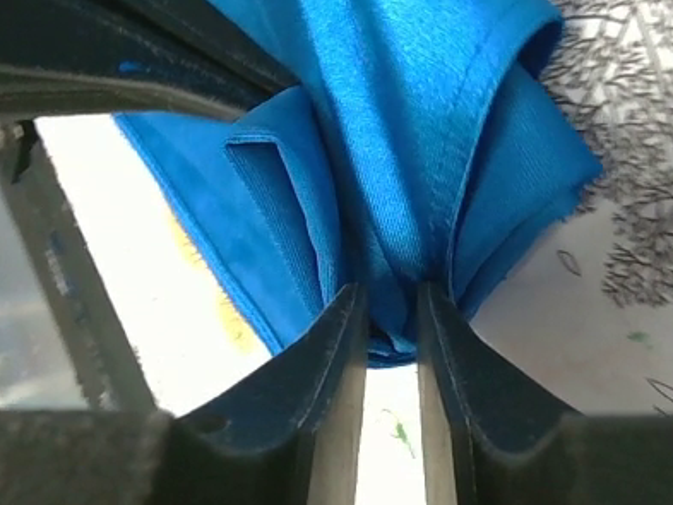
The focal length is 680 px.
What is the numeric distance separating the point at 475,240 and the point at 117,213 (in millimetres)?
222

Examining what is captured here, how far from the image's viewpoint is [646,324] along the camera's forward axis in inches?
4.52

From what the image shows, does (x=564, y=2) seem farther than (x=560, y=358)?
No

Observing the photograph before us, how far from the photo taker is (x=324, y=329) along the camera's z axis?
11.5 centimetres

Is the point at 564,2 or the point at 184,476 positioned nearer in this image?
the point at 184,476

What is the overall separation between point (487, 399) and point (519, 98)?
50 millimetres

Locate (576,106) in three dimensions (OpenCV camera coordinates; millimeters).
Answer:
(42, -25, 113)

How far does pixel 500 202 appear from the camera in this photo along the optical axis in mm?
113

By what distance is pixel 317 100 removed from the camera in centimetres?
15.0

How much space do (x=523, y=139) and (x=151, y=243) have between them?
20.7 cm

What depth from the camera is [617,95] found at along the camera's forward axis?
0.106m

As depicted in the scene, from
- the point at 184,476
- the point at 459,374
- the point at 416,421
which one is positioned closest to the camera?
the point at 184,476

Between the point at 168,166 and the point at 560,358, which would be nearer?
the point at 560,358

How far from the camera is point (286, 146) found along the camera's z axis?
133 millimetres

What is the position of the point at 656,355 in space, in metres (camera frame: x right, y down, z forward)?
(0.056, 0.018, 0.115)

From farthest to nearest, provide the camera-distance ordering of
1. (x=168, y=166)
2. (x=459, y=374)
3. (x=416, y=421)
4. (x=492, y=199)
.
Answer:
1. (x=168, y=166)
2. (x=416, y=421)
3. (x=492, y=199)
4. (x=459, y=374)

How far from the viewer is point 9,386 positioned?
672 millimetres

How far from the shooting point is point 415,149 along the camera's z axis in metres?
0.124

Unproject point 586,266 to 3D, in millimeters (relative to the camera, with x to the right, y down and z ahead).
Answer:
(46, 3, 121)

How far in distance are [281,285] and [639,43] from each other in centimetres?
13.0

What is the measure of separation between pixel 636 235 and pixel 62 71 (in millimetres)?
102

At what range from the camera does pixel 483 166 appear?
11.3 cm

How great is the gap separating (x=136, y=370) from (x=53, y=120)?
0.425 feet
